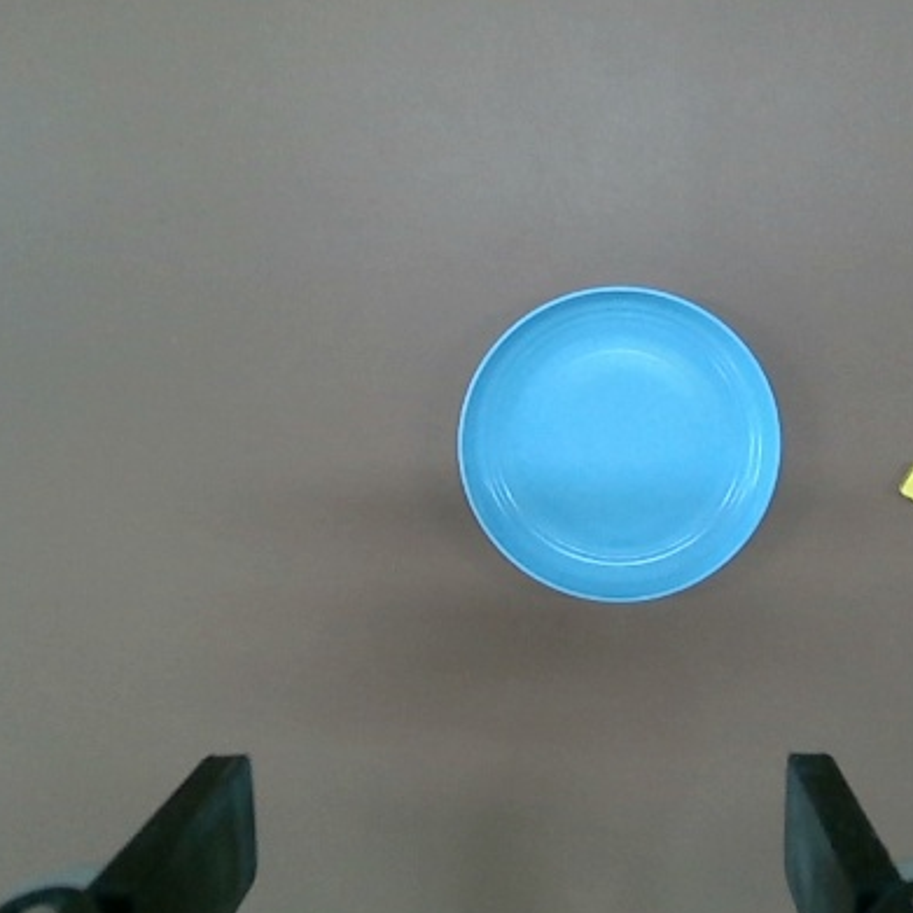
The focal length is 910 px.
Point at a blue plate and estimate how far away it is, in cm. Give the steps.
Pixel: (622, 444)
Endpoints: (458, 444), (781, 444)
Size in the image = 781 - 458 = 323 px
Actual size ~ 19.7 cm
Distance = focal length * actual size / size in the image = 910 * 19.7 / 323 = 55.5 cm
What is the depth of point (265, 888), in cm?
64.0
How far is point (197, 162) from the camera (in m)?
0.557
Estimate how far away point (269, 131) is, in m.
0.553
